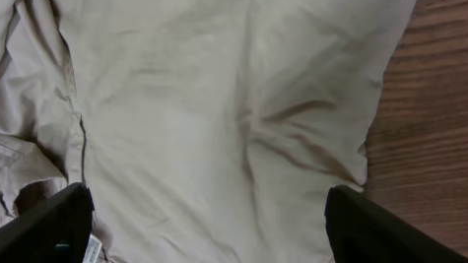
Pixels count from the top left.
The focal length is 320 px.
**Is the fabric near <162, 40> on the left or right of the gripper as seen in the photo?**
left

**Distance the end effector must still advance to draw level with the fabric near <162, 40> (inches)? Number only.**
7.1

